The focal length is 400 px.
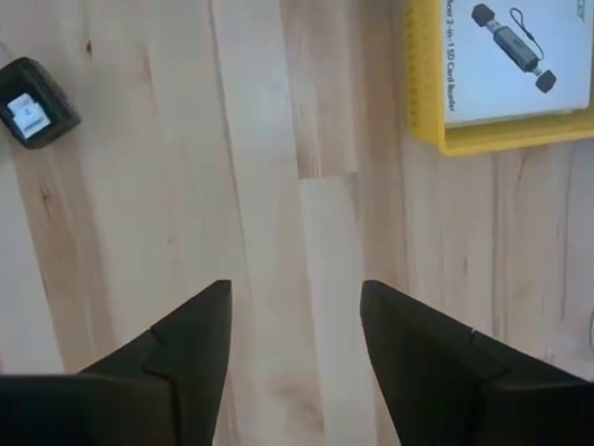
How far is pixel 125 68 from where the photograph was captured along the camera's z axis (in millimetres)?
237

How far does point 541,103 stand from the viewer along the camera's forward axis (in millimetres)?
282

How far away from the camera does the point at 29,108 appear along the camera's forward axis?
0.648 feet

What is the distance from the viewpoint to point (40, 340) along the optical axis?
24.8cm

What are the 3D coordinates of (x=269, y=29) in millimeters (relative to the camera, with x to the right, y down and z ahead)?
(-19, -125, 258)

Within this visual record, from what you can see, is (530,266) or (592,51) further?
(530,266)

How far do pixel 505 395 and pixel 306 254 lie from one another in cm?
23.8

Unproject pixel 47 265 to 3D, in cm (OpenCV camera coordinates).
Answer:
(-16.1, 2.8, 24.2)

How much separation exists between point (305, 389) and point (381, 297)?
24.5 cm

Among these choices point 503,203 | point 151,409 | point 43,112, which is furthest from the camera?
point 503,203

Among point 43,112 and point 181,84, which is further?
point 181,84

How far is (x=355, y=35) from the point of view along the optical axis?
276 mm

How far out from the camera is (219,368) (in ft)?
0.281

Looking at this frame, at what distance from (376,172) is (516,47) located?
0.381 ft

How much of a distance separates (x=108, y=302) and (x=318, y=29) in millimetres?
230

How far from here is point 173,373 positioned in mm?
57

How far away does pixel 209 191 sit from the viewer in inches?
10.42
